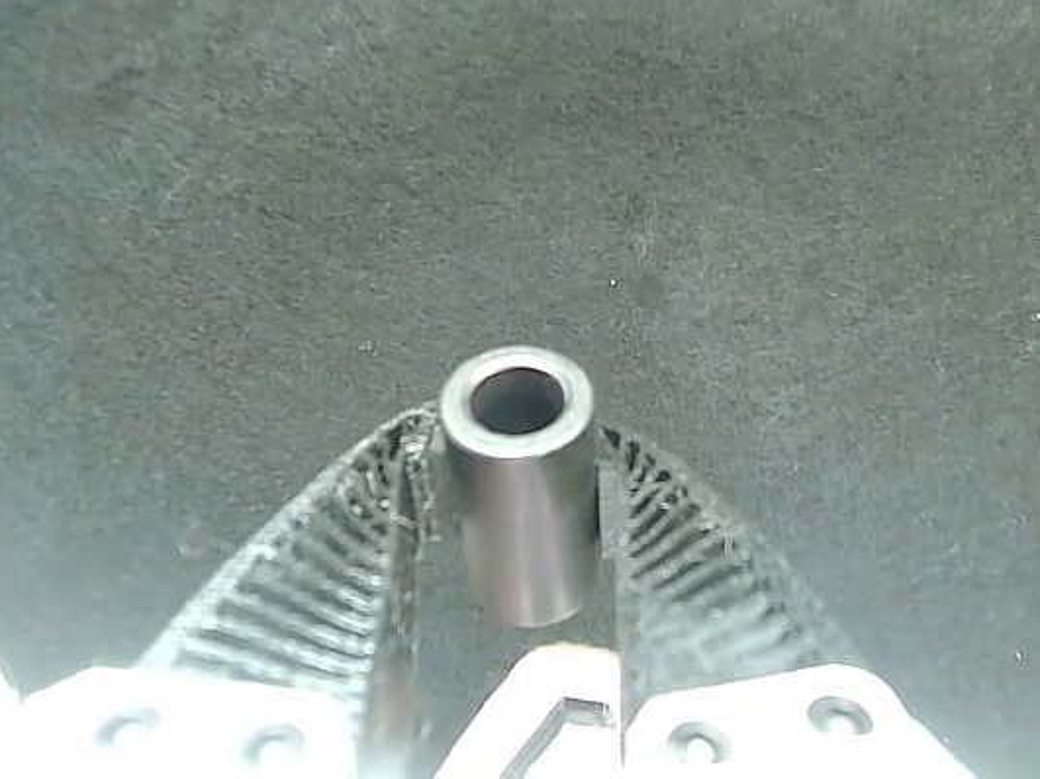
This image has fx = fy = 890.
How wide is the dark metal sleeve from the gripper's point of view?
I'd estimate 1.9 centimeters.
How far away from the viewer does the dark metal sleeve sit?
Close to 11.7 centimeters.
